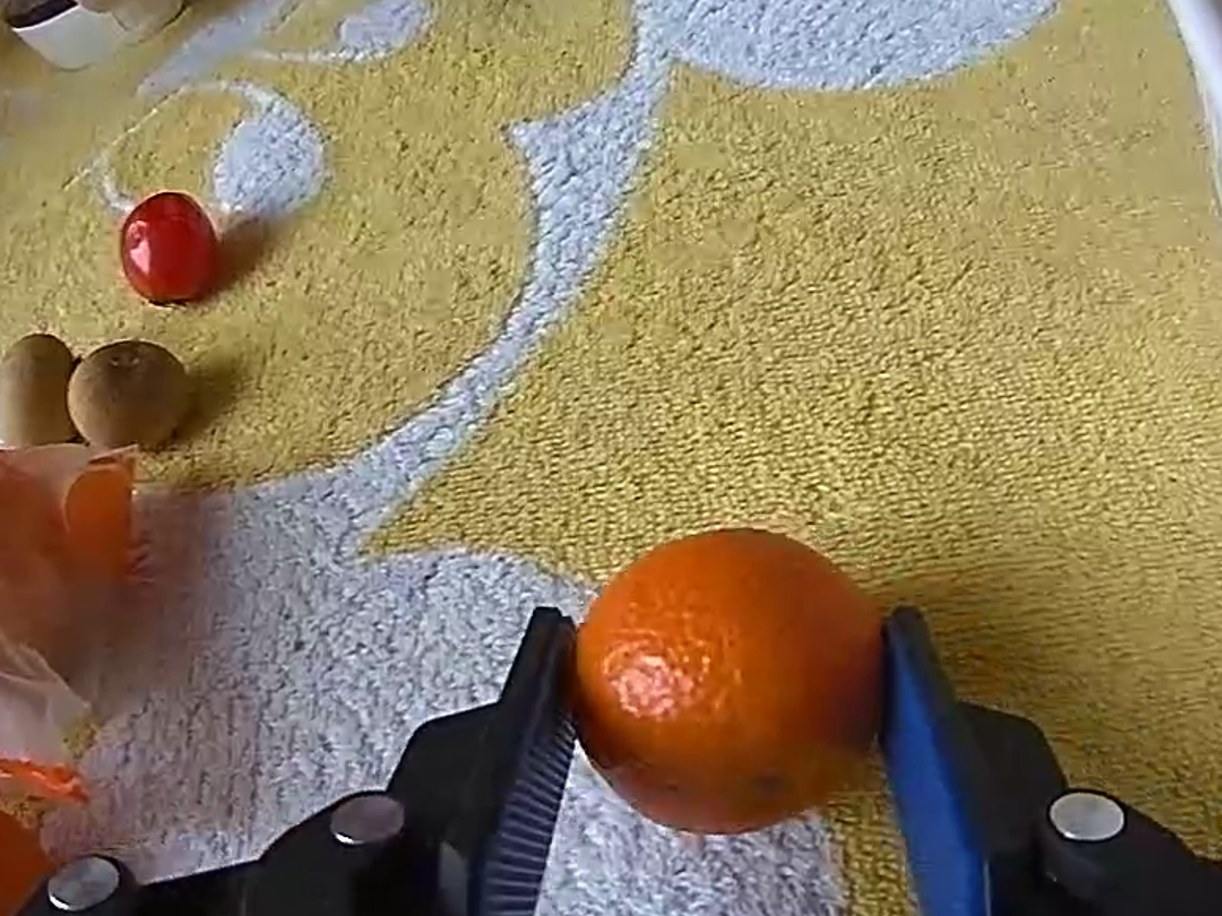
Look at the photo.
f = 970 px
<question>Please give distance of the cherry tomato @ x=172, y=246 from the small orange fruit @ x=724, y=667.</question>
<answer>18.7 centimeters</answer>
<question>Which lies at the greater depth: the cherry tomato @ x=172, y=246 or the small orange fruit @ x=724, y=667?</question>
<answer>The cherry tomato</answer>
<question>How about the small orange fruit @ x=724, y=667, does it exceed 2 centimeters across? Yes or no?</question>
<answer>Yes</answer>
